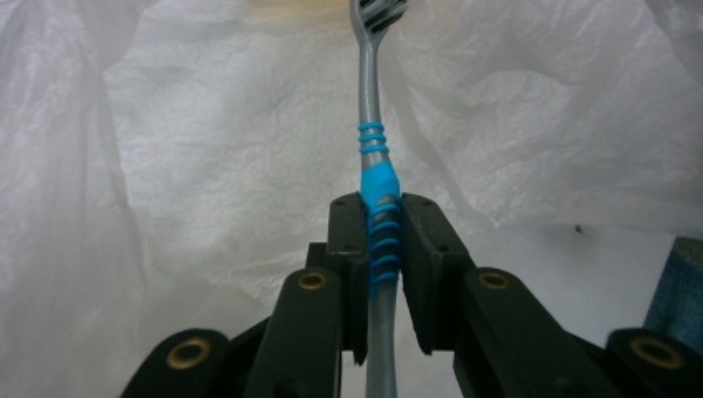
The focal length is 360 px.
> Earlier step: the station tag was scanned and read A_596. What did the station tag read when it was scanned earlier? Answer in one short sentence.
The station tag read A_596.
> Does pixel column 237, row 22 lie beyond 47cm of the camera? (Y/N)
N.
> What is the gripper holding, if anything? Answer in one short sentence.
The gripper is holding a grey and blue toothbrush.
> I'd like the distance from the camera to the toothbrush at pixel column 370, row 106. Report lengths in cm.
9.9cm.
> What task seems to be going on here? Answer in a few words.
Picking up or moving an object
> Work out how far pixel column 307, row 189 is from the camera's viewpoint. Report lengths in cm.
19.5cm.
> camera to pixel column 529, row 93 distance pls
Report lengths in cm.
22.0cm.
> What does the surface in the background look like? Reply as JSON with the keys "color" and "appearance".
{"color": "white", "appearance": "wrinkled, thin sheet"}
